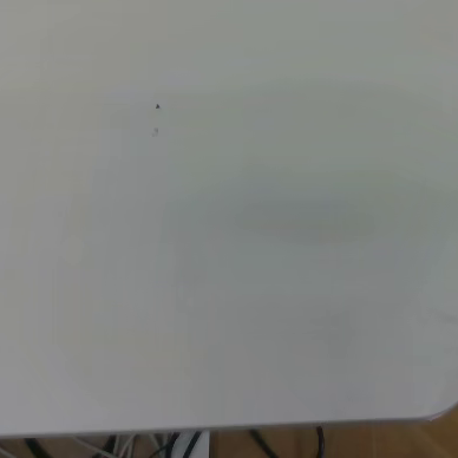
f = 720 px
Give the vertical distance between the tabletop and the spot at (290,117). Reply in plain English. Its height is 0 mm.
